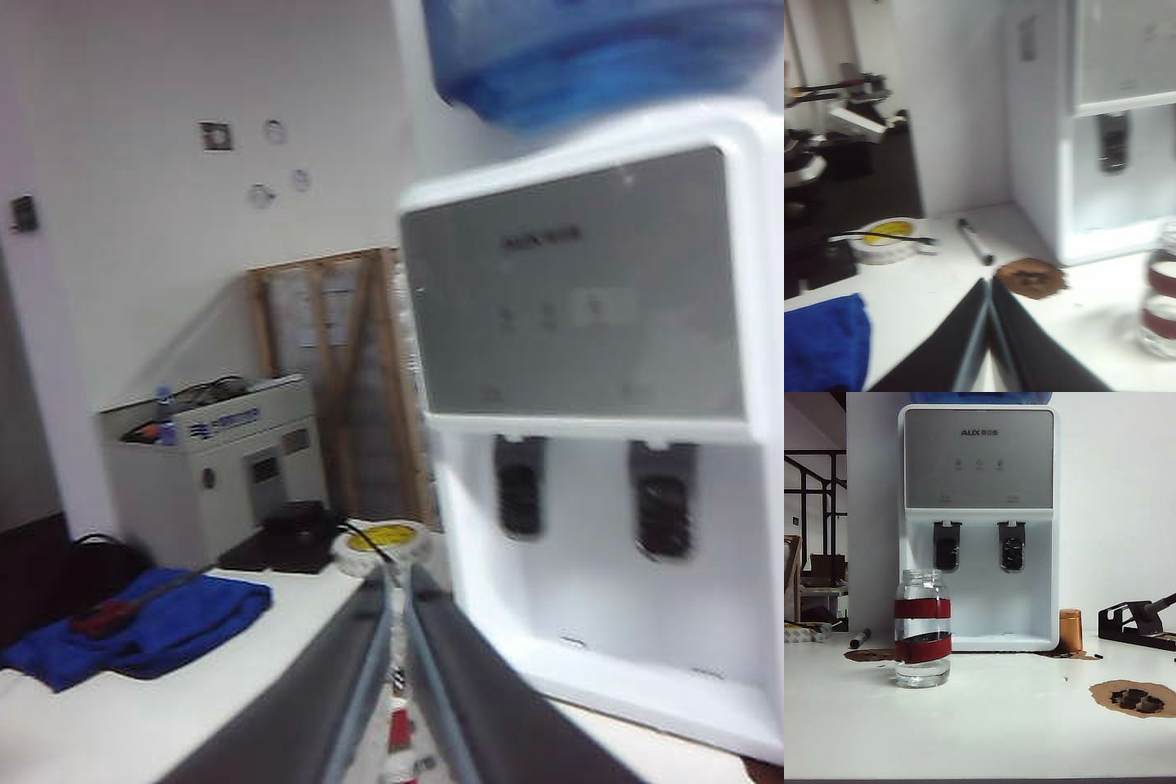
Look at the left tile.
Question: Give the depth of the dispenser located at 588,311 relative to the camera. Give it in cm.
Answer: From where the picture was taken, the dispenser located at 588,311 is about 47.8 cm away.

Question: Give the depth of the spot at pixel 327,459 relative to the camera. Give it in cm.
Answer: From where the picture was taken, the spot at pixel 327,459 is about 249.7 cm away.

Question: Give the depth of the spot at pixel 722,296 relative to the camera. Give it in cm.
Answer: From where the picture was taken, the spot at pixel 722,296 is about 42.7 cm away.

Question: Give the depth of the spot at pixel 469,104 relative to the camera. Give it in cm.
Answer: From where the picture was taken, the spot at pixel 469,104 is about 63.1 cm away.

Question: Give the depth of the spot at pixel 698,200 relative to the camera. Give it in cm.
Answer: From where the picture was taken, the spot at pixel 698,200 is about 42.6 cm away.

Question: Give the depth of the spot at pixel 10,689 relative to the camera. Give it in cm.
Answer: From where the picture was taken, the spot at pixel 10,689 is about 71.4 cm away.

